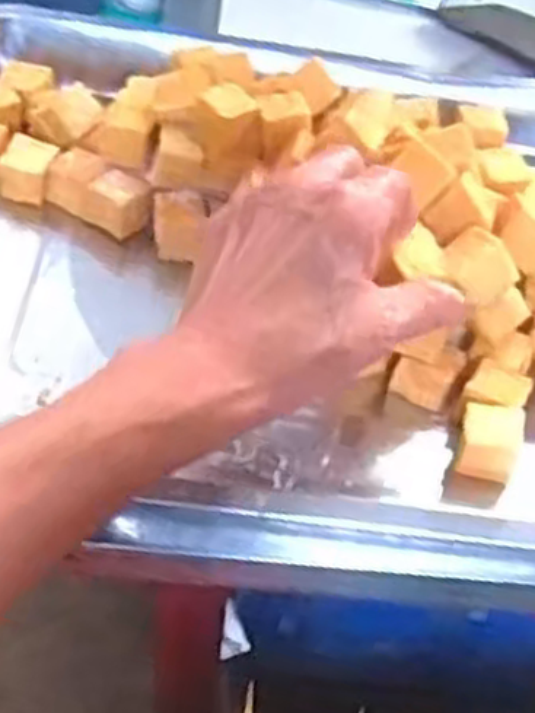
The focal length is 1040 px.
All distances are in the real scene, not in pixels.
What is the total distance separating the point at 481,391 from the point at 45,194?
250 mm

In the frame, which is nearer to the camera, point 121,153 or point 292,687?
point 121,153

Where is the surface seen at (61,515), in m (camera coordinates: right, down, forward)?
(-0.065, 0.051, 0.328)

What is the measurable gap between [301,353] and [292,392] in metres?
0.01

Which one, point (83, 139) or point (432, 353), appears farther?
point (83, 139)

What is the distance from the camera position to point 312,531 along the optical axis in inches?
17.78

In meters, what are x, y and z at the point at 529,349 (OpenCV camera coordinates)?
(0.124, -0.003, 0.494)

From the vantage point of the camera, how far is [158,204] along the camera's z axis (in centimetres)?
53.9

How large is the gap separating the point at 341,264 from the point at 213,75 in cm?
20.9

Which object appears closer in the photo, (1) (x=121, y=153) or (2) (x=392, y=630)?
(1) (x=121, y=153)

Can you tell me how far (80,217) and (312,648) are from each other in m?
0.45

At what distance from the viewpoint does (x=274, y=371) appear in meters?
0.36

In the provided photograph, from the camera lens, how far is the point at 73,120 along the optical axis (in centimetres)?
55.8

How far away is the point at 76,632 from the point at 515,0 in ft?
2.08

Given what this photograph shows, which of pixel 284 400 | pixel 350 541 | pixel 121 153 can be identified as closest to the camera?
pixel 284 400

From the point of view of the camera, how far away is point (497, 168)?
1.770 ft

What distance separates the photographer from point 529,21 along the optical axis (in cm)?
72.9

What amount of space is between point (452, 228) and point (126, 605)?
58.3cm

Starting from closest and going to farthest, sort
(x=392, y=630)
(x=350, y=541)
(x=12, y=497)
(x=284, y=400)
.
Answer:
(x=12, y=497) → (x=284, y=400) → (x=350, y=541) → (x=392, y=630)

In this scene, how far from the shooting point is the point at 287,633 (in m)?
0.84

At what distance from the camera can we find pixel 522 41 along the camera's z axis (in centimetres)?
70.8

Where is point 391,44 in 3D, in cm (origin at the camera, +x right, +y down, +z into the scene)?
(8.4, -21.0, 71.2)

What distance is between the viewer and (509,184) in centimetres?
53.9
